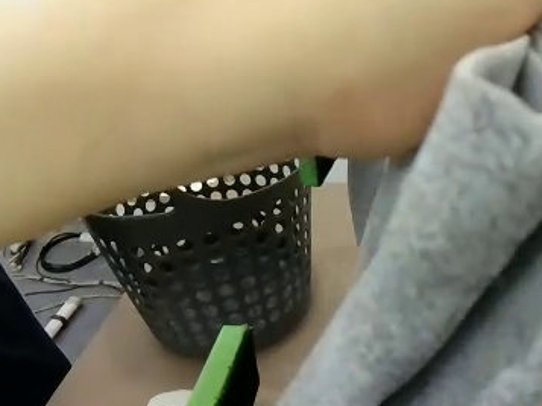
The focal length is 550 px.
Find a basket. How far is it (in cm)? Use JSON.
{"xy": [211, 254], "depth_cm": 46.3}
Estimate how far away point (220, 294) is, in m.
0.489
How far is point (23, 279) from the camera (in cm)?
223.6
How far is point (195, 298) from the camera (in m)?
0.484
